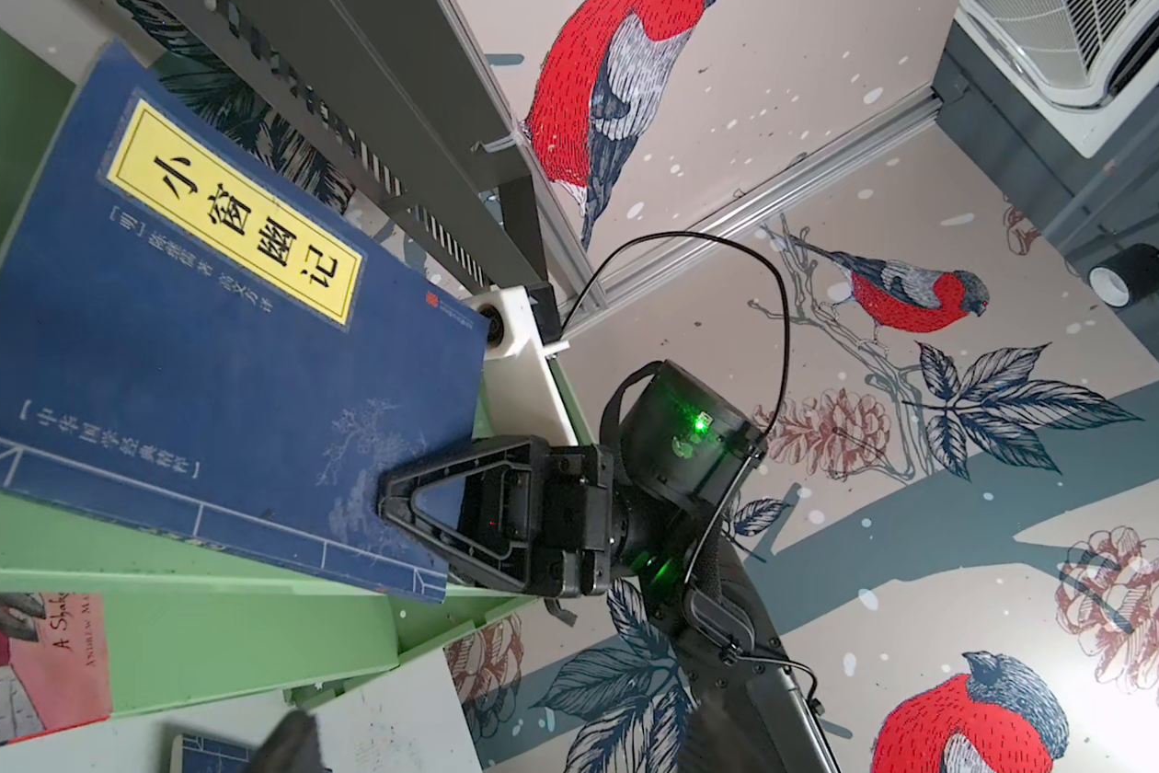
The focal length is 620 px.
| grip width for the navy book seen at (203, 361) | 0.12 meters |
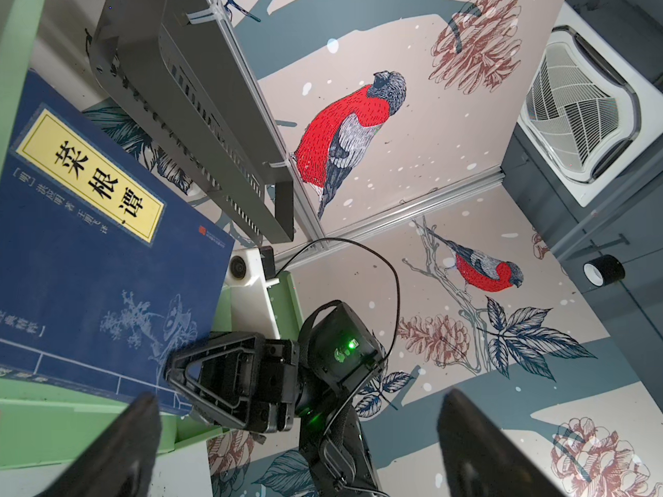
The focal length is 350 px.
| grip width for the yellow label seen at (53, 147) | 0.03 meters |
